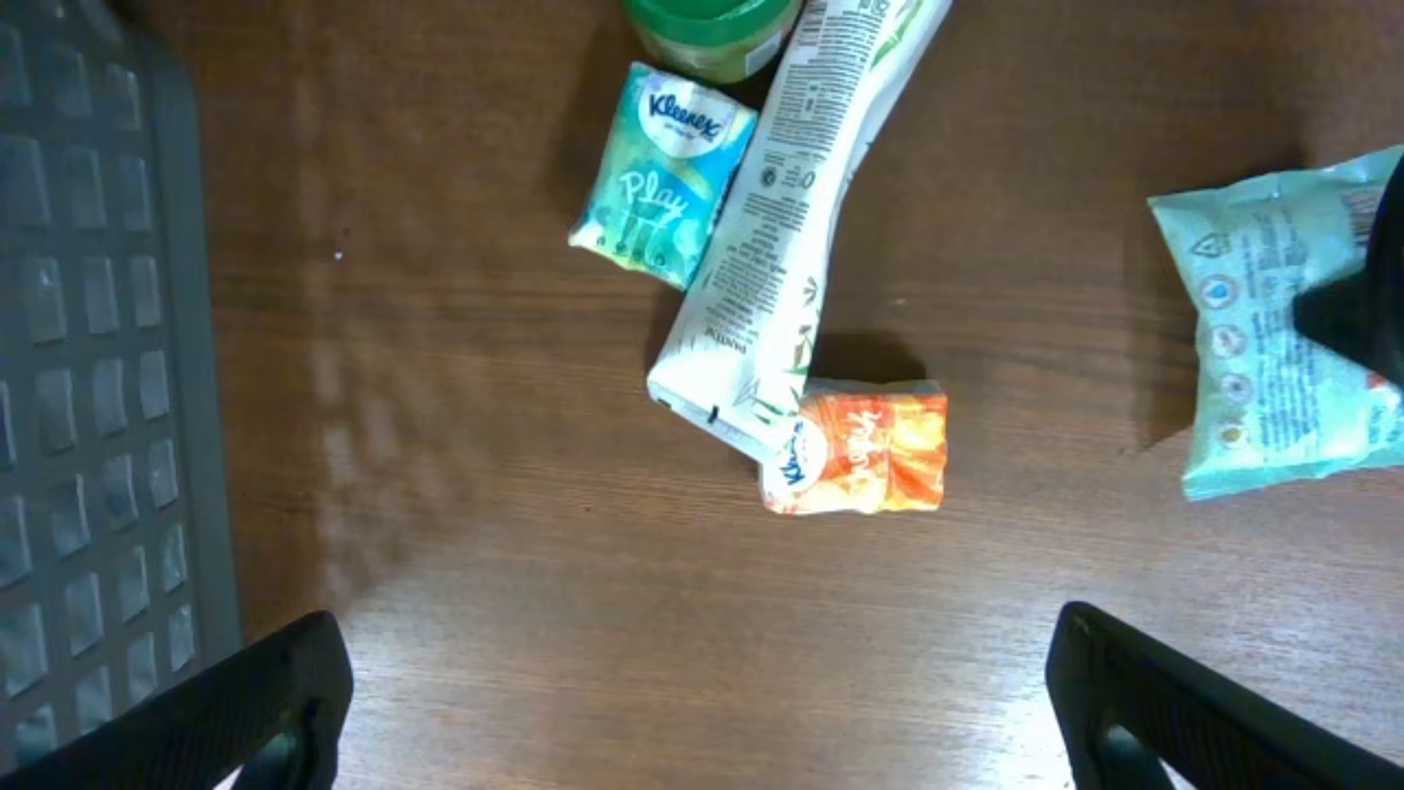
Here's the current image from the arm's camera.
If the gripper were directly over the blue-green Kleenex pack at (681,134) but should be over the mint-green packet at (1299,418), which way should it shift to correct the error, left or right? right
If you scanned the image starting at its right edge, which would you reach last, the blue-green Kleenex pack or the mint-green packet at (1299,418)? the blue-green Kleenex pack
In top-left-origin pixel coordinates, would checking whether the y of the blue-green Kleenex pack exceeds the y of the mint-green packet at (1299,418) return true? no
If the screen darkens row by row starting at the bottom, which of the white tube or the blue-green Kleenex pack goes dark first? the white tube
